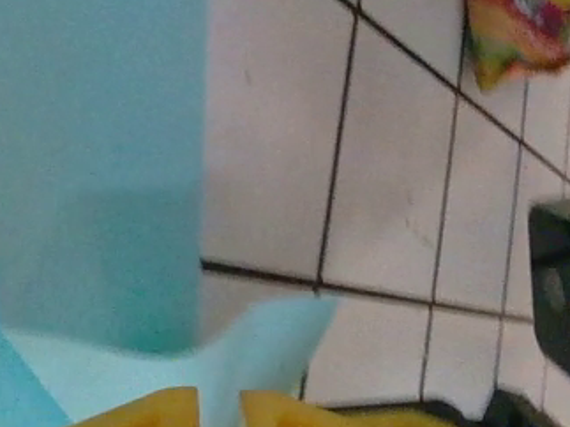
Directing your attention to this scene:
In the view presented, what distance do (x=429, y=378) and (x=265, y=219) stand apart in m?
0.153

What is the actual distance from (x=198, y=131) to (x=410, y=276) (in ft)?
0.488

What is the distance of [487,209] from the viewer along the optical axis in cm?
38.1

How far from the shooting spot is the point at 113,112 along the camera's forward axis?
0.538ft

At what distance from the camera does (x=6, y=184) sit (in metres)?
0.141

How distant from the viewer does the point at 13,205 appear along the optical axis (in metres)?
0.143

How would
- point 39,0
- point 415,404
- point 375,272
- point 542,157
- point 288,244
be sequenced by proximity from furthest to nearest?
1. point 542,157
2. point 375,272
3. point 288,244
4. point 415,404
5. point 39,0

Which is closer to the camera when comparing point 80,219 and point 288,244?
point 80,219

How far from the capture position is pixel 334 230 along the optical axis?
253mm

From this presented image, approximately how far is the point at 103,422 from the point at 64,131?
89 mm

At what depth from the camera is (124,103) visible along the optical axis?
0.547 feet

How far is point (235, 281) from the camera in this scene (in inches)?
8.20

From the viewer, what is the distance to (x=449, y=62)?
327mm

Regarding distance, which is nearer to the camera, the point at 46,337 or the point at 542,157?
the point at 46,337

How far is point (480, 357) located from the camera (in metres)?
0.386

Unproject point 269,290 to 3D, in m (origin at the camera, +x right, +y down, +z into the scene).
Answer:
(-0.005, 0.024, 0.223)

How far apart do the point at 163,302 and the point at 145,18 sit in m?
0.074

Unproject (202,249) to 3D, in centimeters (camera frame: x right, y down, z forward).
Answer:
(-2.3, 1.0, 19.5)

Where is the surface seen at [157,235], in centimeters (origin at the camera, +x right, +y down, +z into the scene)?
(-3.3, 0.6, 18.0)

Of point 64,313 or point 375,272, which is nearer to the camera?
point 64,313

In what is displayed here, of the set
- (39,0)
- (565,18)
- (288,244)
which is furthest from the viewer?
(565,18)

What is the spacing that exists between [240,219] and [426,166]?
5.17 inches
